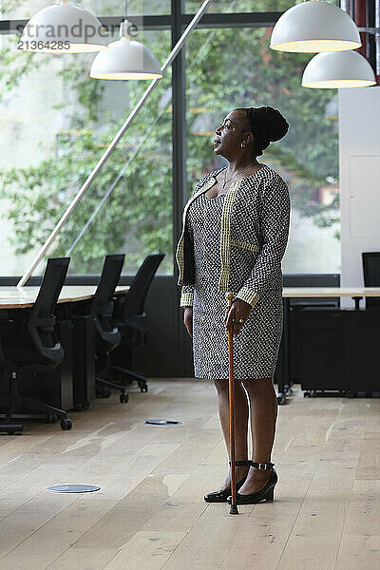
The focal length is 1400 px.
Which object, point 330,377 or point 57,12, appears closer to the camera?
point 57,12

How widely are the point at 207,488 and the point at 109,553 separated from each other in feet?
4.50

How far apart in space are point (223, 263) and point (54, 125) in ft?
23.2

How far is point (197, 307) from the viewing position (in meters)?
5.89

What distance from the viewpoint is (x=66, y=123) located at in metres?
12.5

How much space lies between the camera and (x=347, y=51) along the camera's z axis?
10.1 metres

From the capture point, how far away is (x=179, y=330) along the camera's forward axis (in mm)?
12277

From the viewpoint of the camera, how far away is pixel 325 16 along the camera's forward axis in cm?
819

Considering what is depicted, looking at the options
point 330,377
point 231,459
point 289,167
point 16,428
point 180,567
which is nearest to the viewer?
point 180,567

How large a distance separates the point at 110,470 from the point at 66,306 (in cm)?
318

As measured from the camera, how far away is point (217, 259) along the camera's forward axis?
18.8 ft

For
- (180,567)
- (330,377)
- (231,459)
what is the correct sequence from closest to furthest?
(180,567) < (231,459) < (330,377)

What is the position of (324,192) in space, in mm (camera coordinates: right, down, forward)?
(1172, -808, 12205)

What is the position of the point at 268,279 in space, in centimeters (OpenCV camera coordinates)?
(31, -2, 560)

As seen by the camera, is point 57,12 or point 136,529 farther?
point 57,12

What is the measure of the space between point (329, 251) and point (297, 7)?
417 centimetres

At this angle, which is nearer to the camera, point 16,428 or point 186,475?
point 186,475

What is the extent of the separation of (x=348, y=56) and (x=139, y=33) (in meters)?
2.85

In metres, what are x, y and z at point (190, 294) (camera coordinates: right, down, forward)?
(0.00, 0.04, 6.01)

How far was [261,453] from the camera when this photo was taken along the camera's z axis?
582 centimetres

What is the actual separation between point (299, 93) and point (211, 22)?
99 cm

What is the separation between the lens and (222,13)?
1222 centimetres

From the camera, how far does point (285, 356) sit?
10.6m
